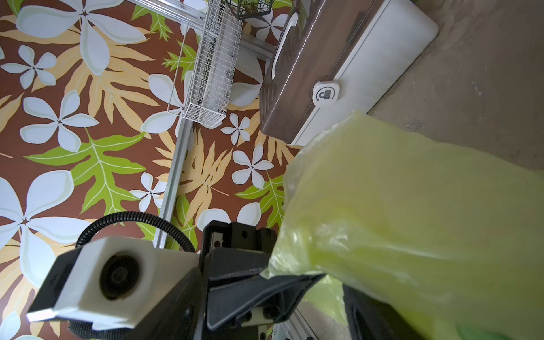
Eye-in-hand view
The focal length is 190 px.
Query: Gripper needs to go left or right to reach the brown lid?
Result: For alignment with the brown lid, the direction of travel is right.
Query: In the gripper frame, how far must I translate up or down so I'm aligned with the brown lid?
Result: Viewed through the wrist-mounted camera, the brown lid is displaced vertically from the gripper's boresight by 12.6 centimeters up.
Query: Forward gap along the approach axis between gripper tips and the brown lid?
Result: Moving straight along its axis, the tool tip reaches the level of the brown lid after 30.6 centimeters.
